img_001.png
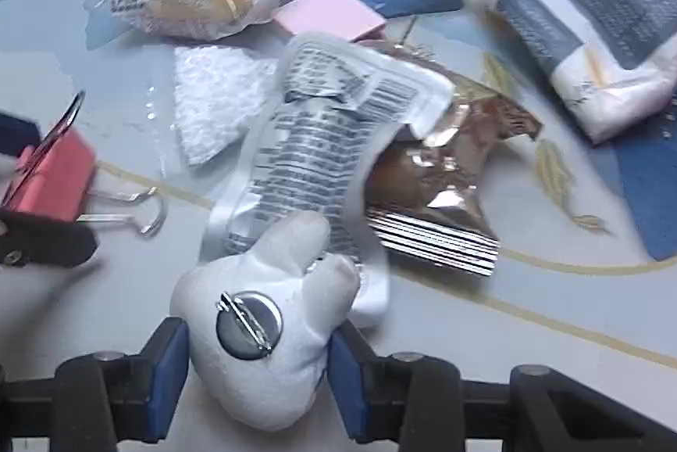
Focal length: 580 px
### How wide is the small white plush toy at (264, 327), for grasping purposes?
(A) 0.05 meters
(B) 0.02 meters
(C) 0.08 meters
A

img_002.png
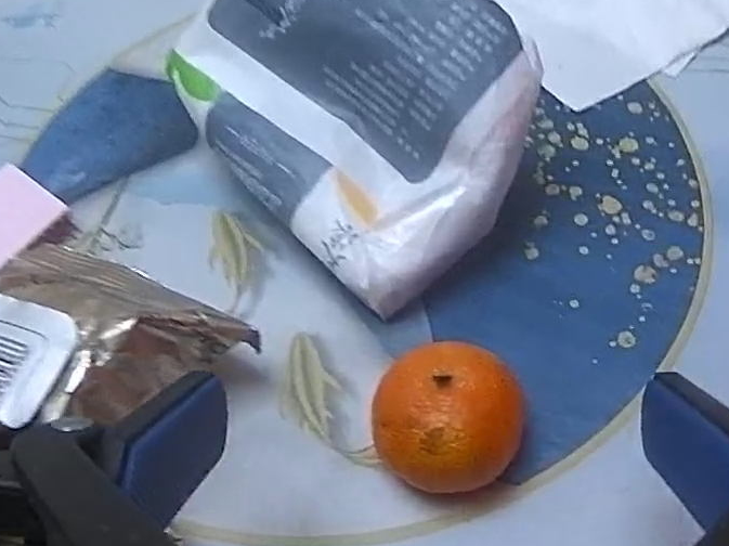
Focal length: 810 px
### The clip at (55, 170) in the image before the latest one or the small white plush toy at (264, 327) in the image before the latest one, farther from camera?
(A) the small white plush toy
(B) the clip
B

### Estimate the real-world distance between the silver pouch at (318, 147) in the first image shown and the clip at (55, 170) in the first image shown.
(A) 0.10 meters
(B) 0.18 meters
A

